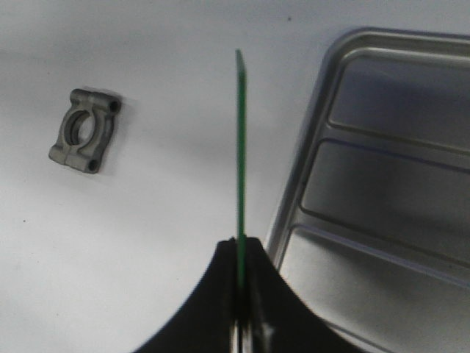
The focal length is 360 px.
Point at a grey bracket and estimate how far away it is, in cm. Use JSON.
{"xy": [72, 152], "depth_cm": 24.1}
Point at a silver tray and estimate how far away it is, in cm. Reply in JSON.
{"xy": [369, 238], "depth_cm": 16.4}
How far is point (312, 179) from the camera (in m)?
0.18
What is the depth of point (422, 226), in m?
0.16
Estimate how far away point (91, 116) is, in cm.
24.9
